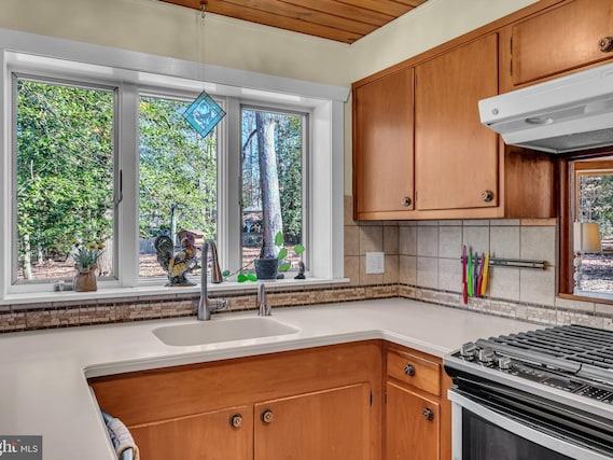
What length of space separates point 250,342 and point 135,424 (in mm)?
459

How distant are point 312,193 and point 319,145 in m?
0.27

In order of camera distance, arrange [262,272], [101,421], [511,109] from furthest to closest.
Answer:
[262,272], [511,109], [101,421]

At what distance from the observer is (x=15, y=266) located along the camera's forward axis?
2.12 meters

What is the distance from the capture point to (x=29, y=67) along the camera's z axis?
210 centimetres

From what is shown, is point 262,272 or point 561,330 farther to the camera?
point 262,272

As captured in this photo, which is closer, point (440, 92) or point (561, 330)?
point (561, 330)

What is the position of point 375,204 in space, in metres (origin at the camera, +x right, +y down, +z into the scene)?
(0.36, -0.14, 2.55)

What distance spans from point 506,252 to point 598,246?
1.27 feet

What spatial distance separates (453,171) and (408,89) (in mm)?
507

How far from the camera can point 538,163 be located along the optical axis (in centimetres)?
196

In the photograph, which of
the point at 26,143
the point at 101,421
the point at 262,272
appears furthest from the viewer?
the point at 262,272

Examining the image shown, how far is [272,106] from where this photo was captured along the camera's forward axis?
2694mm

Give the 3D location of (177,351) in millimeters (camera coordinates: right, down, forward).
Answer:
(-431, 406, 1635)

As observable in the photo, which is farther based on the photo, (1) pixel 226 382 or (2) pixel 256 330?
(2) pixel 256 330

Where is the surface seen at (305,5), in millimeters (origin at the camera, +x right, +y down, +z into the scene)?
(-5, -1027, 2238)

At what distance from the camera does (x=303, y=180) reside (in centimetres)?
281

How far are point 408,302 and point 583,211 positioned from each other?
104 centimetres

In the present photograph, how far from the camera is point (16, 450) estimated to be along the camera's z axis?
0.95 meters

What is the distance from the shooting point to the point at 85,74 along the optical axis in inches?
86.9

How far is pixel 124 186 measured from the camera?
2.29 m

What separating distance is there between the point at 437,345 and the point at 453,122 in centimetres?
94

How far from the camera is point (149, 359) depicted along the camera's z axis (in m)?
1.57
